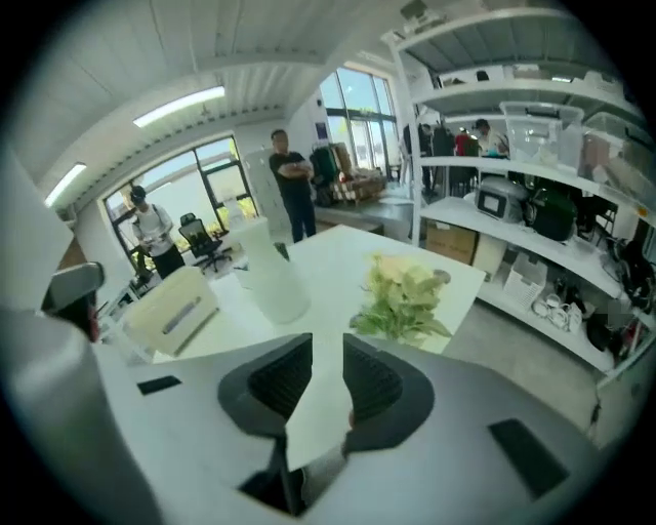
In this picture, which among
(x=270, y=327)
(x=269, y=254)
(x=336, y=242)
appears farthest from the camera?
(x=336, y=242)

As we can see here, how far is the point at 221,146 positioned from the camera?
8.284 feet

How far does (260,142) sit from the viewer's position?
2.754 metres

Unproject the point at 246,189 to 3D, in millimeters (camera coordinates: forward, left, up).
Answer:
(3201, 1902, 1670)

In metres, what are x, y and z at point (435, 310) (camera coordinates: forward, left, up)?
(0.238, -0.193, -0.089)

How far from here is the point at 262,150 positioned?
8.264 feet

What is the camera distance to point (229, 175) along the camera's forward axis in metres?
2.899

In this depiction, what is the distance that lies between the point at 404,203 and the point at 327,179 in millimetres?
1897

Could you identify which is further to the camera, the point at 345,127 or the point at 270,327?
the point at 345,127

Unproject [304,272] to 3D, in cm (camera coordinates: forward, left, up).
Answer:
(44.6, 6.6, -3.5)

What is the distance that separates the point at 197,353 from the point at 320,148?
12.970ft

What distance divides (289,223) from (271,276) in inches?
130.78

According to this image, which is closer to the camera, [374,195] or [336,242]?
[336,242]

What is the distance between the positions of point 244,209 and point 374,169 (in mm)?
3217

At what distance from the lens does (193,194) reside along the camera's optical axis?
2.641 m

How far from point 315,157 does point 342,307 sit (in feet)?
12.489

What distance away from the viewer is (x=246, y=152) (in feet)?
8.902

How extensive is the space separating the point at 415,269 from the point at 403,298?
0.154 ft

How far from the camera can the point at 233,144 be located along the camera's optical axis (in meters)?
2.620

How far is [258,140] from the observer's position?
2726 millimetres

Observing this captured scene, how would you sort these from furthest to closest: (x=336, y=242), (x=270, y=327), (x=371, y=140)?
(x=371, y=140) > (x=336, y=242) > (x=270, y=327)

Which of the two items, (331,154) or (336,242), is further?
(331,154)

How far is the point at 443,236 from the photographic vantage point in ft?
3.266
